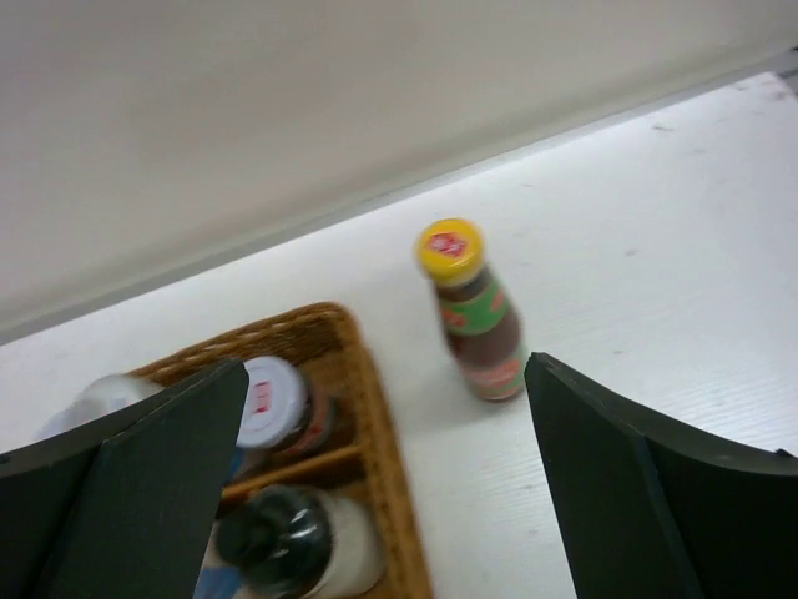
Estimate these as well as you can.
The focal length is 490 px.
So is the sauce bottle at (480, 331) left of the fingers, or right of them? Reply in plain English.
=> For alignment with the sauce bottle at (480, 331), the direction of travel is right.
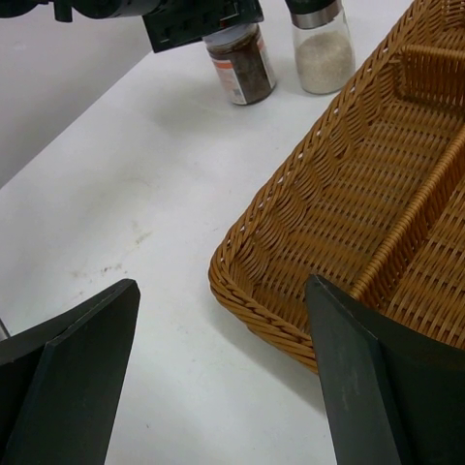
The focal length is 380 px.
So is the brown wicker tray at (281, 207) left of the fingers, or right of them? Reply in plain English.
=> For alignment with the brown wicker tray at (281, 207), the direction of travel is right.
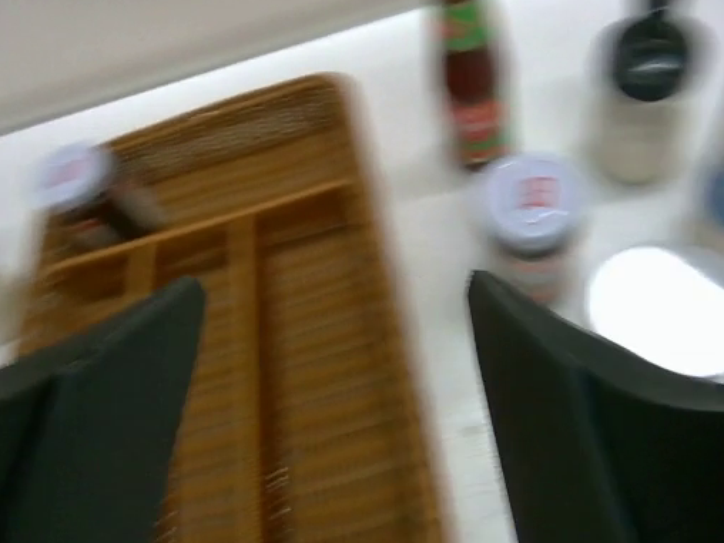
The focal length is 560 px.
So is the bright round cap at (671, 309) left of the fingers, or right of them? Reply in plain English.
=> For alignment with the bright round cap at (671, 309), the direction of travel is right.
